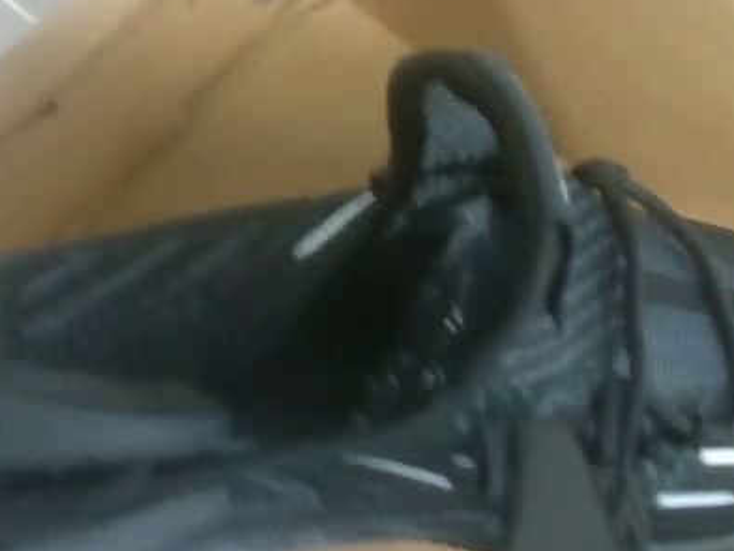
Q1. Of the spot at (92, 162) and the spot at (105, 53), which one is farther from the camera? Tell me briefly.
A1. the spot at (92, 162)

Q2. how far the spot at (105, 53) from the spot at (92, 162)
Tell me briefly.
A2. Roughly 2.6 inches in a straight line.

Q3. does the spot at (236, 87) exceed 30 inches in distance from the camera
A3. no

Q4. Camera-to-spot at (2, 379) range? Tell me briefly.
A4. About 5.5 inches from the camera.

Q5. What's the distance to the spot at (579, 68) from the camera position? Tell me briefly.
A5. That's 16.1 inches.

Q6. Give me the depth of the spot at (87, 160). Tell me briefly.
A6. Estimated at 14.9 inches.

